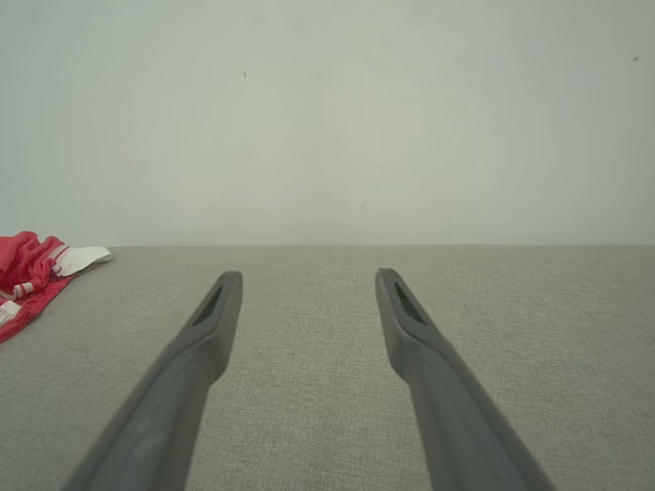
Tell me the distance from the viewpoint to the surface at [629, 91]. Use centimeters.
46
How far back from the lens is the surface at [183, 19] (centimeters)?
57
Pick the farther one: the surface at [489, 162] or the surface at [235, 219].
surface at [235, 219]
Distance of the surface at [374, 128] from the lens (centimeters)?
57
Distance of the surface at [266, 76] from camera < 25 cm?
no
At what distance from the camera does the surface at [447, 38] appear (centimeters)?
50
What distance is there between the surface at [447, 38] and the surface at [183, 19] (centimeters)?
43
Estimate the real-world distance between the surface at [266, 76] and the surface at [629, 91]. Use centimeters.
53
